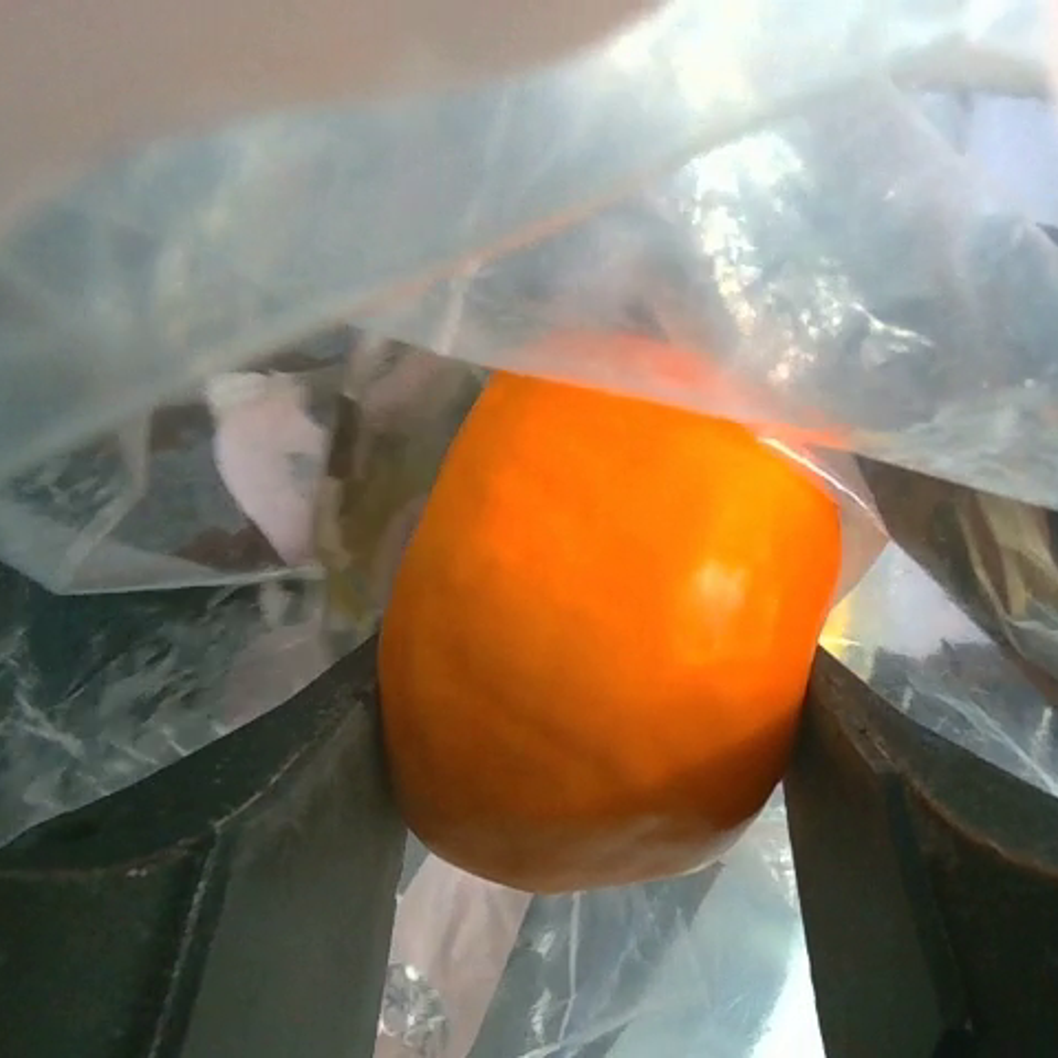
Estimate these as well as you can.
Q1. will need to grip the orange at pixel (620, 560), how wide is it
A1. My estimate is 53 mm.

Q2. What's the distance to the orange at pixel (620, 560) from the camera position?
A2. 111 mm or so.

